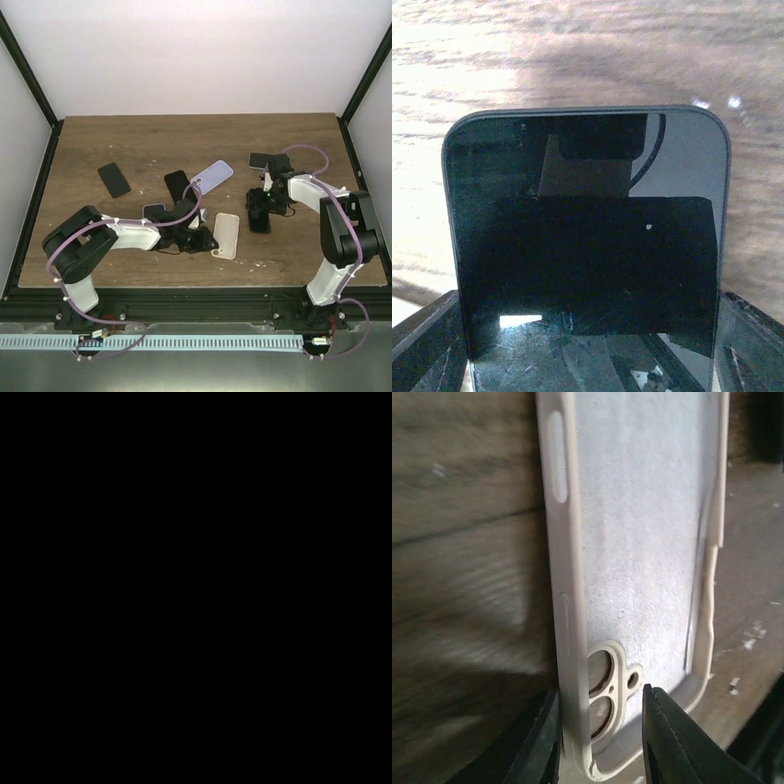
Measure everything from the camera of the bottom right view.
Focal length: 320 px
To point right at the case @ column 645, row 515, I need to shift 1.5 cm to the right and 4.9 cm up.
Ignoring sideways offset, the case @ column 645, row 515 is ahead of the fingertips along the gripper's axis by 3.8 cm.
